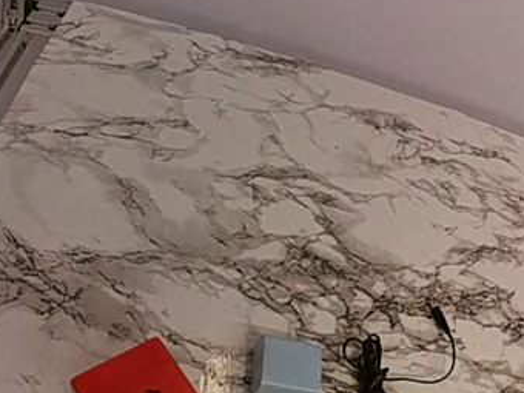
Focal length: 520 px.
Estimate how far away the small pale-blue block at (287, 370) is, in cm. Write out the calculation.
Actual size ≈ 4.5 cm
Edges: (253, 365), (319, 376)
Size in pixels = √((319 - 253)² + (376 - 365)²) = 67 px
Depth = focal length × actual size / size in pixels = 520 × 4.5 / 67 = 34.9 cm
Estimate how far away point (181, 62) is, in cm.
52.7
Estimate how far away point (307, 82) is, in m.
0.592
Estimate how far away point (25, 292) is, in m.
0.314
